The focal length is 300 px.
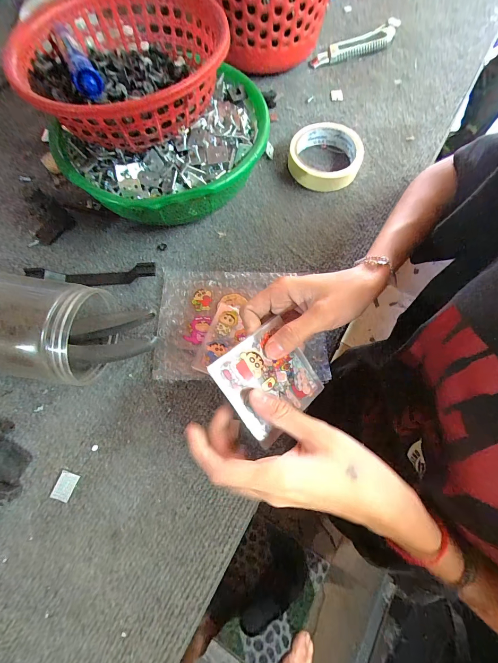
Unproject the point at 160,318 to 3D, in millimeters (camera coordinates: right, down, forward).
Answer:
(-95, -14, 317)

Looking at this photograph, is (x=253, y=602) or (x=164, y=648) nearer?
(x=164, y=648)

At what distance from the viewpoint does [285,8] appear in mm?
375

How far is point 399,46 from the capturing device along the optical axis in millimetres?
476

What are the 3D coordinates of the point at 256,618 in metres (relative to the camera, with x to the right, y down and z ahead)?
(0.024, 0.973, 1.003)

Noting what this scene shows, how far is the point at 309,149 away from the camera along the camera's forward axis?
1.338 ft

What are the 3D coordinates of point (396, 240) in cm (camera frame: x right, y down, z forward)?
(13.5, -8.4, 27.2)

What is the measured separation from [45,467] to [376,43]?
71.9 cm

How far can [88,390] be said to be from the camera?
11.59 inches

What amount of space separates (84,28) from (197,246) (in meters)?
0.248

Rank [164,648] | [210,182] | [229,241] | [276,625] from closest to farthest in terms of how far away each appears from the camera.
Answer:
[164,648]
[210,182]
[229,241]
[276,625]

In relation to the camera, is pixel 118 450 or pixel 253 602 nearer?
pixel 118 450

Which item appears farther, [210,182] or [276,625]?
[276,625]

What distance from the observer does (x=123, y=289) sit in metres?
0.335

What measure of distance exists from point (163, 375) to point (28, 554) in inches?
7.07

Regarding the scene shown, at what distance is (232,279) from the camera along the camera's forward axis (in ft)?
1.103

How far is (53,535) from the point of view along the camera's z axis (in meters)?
0.252

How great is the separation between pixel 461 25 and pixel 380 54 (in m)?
0.162

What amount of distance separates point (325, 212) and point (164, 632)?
0.439 metres

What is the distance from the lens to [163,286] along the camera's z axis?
333mm

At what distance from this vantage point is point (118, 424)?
0.285 metres

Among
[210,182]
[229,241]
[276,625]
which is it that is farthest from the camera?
[276,625]

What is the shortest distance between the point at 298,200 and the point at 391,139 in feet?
0.563
